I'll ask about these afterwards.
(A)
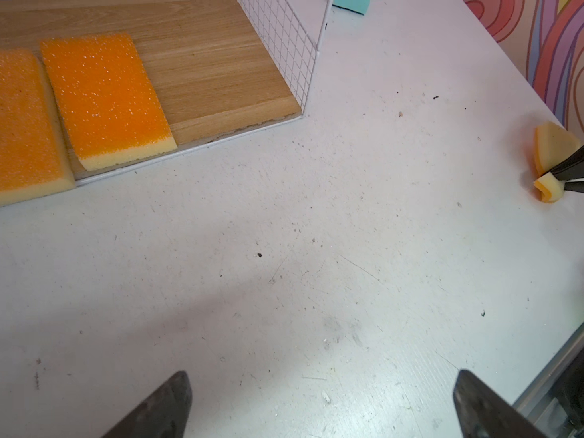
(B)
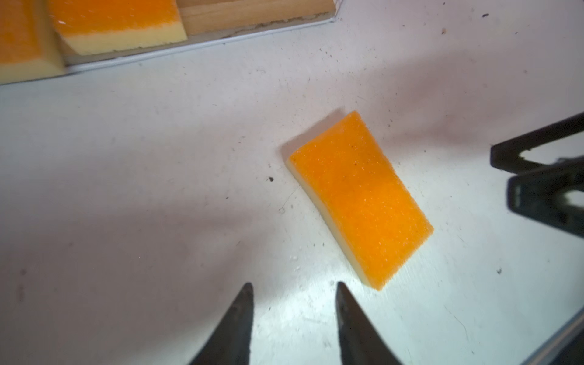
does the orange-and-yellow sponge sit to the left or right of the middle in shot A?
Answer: left
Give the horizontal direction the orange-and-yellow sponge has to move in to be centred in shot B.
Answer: right
